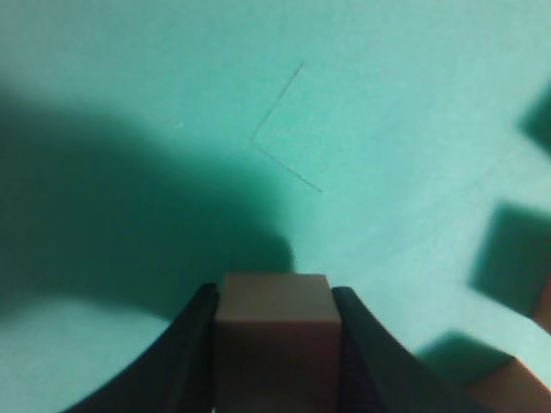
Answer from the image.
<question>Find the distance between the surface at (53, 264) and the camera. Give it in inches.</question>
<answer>5.5 inches</answer>
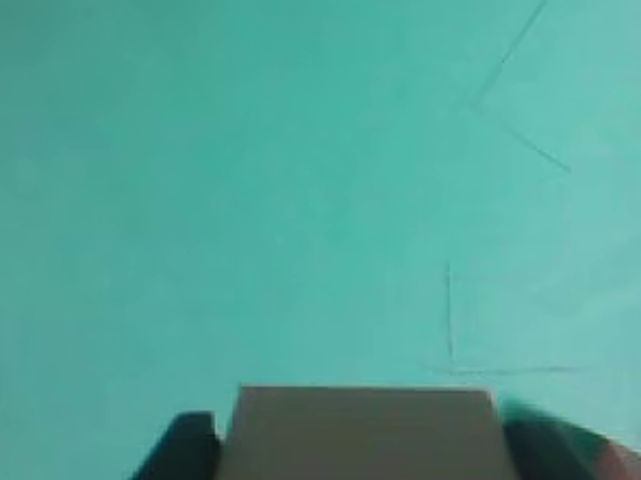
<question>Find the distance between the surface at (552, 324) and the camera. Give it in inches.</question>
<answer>10.1 inches</answer>
